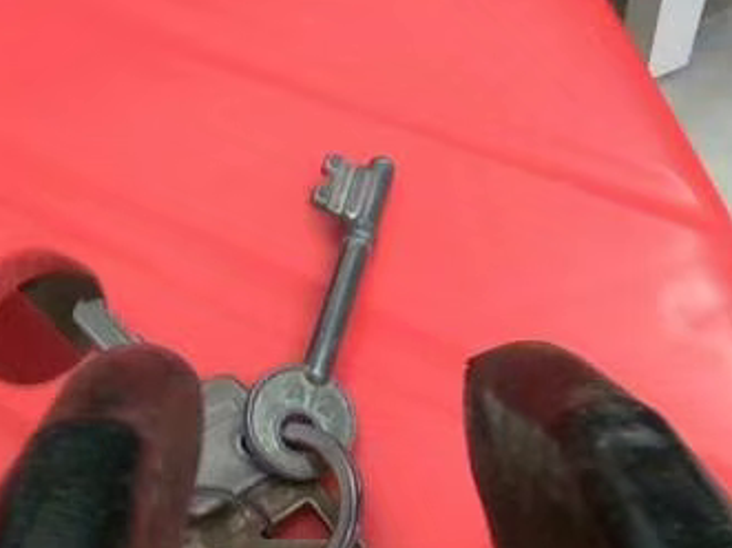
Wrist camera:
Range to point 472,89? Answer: 18 cm
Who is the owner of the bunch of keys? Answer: Cannot be determined from the photo
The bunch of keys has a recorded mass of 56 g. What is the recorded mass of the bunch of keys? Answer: The recorded mass of the bunch of keys is 56 g.
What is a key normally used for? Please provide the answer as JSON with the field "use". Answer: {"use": "opening and closing locks"}
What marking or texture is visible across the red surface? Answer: Faint creases or folds
